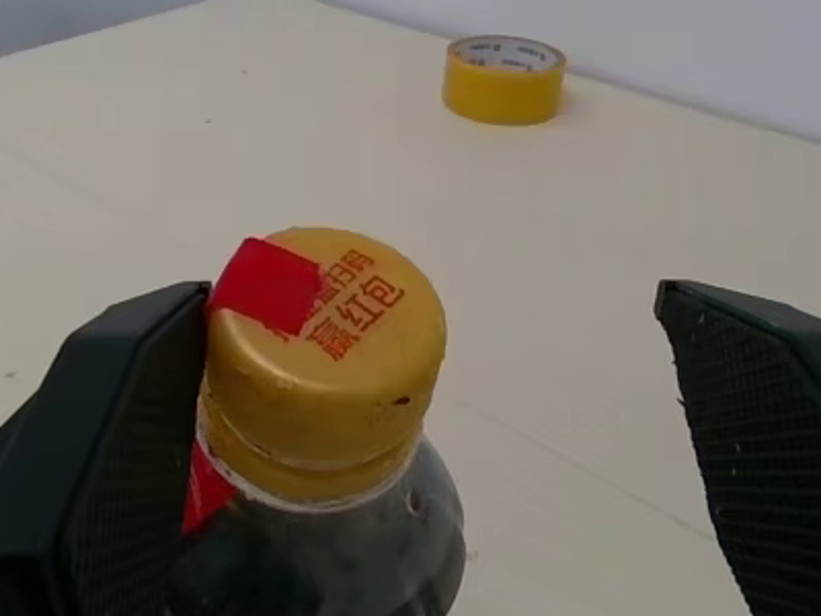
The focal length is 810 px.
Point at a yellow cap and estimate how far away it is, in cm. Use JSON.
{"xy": [315, 413], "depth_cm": 9.0}
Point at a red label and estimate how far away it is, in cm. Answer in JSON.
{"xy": [210, 491], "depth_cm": 10.4}
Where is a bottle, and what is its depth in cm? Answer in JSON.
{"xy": [319, 563], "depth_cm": 10.7}
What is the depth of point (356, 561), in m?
0.11
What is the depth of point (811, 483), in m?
0.07
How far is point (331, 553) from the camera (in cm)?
10.7
